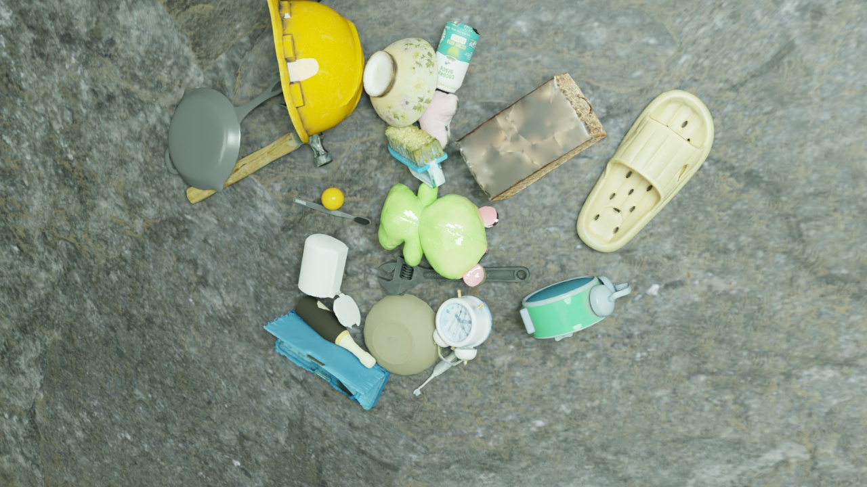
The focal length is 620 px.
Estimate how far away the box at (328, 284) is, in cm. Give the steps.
Edges: (326, 235), (344, 326)
True span ≈ 16.9 cm
Apparent span = √((344 − 326)² + (326 − 235)²) = 93 px
Distance = focal length × true span ÷ apparent span = 620 × 16.9 ÷ 93 = 112.7 cm
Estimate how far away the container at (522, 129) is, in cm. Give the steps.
Edges: (473, 176), (588, 100)
True span ≈ 20.5 cm
Apparent span = √((588 − 473)² + (176 − 100)²) = 138 px
Distance = focal length × true span ÷ apparent span = 620 × 20.5 ÷ 138 = 92.1 cm
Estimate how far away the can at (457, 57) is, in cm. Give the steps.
Edges: (464, 24), (441, 90)
True span ≈ 11.0 cm
Apparent span = √((464 − 441)² + (90 − 24)²) = 70 px
Distance = focal length × true span ÷ apparent span = 620 × 11.0 ÷ 70 = 97.4 cm
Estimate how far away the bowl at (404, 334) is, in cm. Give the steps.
Edges: (404, 294), (404, 375)
True span ≈ 14.5 cm
Apparent span = 375 − 294 = 81 px
Distance = focal length × true span ÷ apparent span = 620 × 14.5 ÷ 81 = 111.0 cm
